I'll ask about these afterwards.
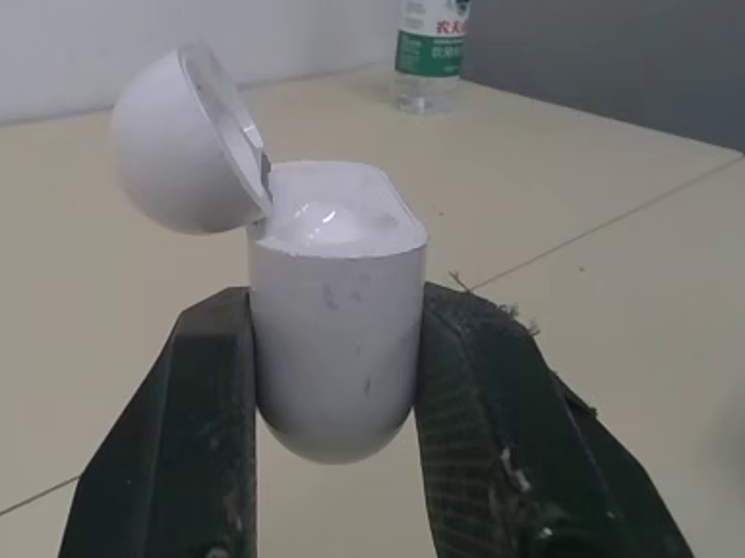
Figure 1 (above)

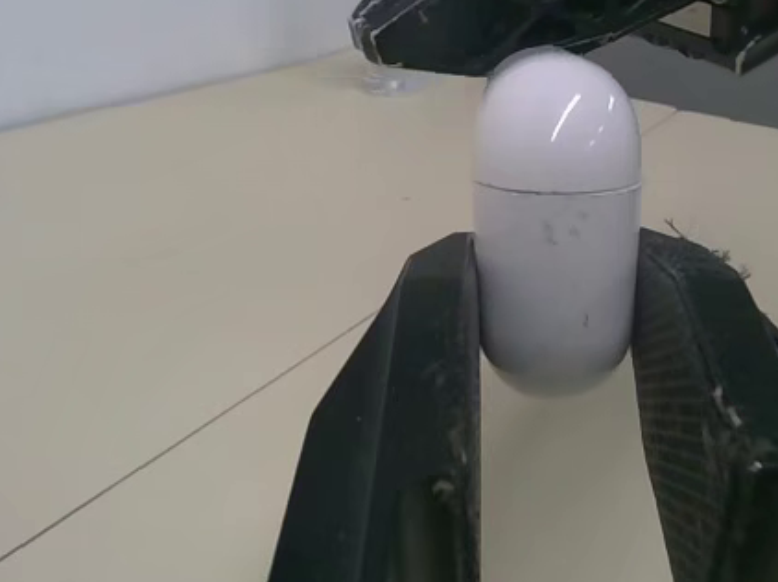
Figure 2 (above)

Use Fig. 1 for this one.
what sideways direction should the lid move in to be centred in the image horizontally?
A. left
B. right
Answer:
B. right
